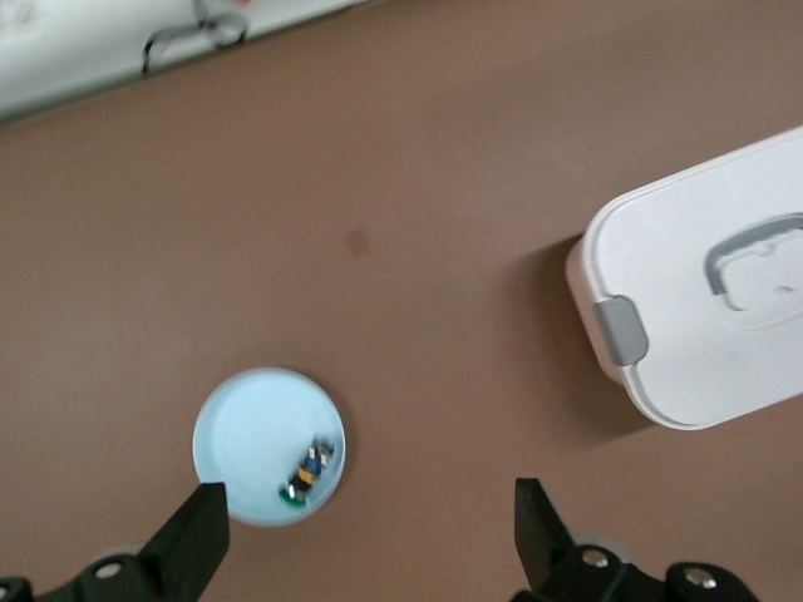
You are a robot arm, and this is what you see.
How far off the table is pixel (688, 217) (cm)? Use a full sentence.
Measured up from the table, pixel (688, 217) is at 15.5 centimetres.

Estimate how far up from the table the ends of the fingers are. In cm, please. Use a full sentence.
The fingertips are 44.3 centimetres off the table.

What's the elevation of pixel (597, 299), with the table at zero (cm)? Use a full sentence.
Pixel (597, 299) is 14.8 centimetres above the table.

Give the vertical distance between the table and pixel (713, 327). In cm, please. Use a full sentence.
Pixel (713, 327) is 15.4 centimetres above the table.

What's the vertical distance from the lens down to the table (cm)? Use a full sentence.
The camera is 60.9 centimetres above the table.

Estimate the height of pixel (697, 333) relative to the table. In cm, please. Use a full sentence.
Pixel (697, 333) is 15.4 centimetres above the table.

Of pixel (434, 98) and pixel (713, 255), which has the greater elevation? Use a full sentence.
Of pixel (434, 98) and pixel (713, 255), pixel (713, 255) is higher.

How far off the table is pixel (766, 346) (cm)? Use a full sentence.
Measured up from the table, pixel (766, 346) is at 15.5 centimetres.

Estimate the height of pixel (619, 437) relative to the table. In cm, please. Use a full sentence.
Relative to the table, the height of pixel (619, 437) is 0.0 centimetres.

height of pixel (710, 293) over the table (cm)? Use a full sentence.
Relative to the table, the height of pixel (710, 293) is 15.5 centimetres.

